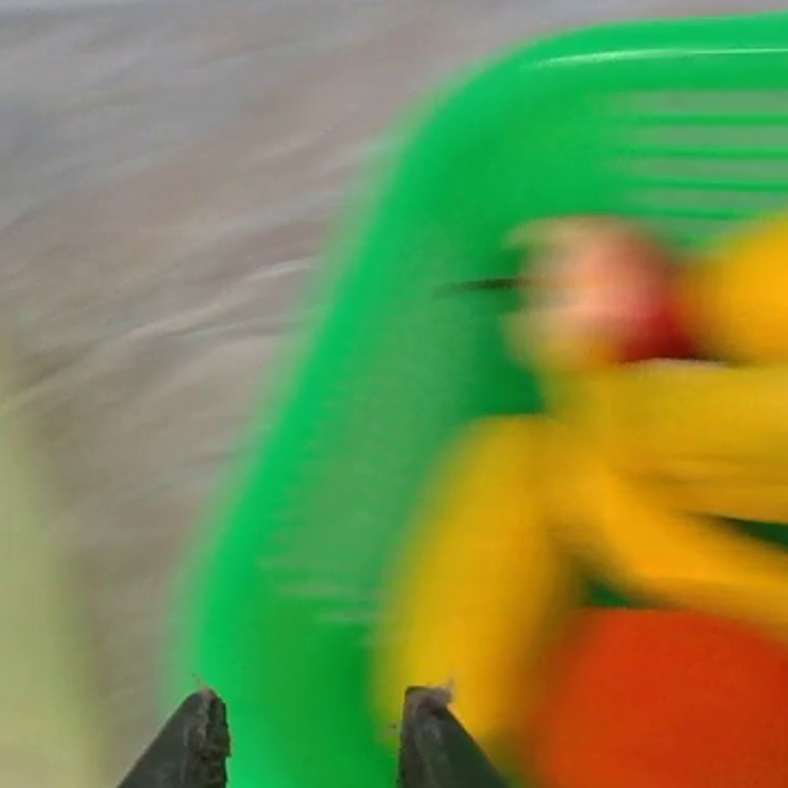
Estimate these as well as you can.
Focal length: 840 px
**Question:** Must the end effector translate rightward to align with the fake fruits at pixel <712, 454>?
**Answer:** Yes.

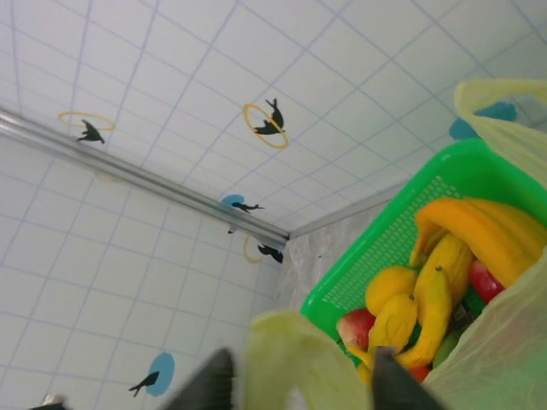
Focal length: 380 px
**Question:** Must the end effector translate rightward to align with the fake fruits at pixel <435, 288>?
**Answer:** Yes.

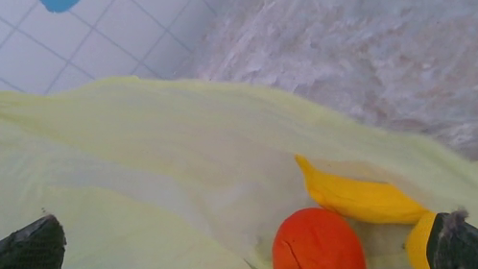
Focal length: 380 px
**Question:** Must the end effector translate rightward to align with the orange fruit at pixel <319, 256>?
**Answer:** Yes.

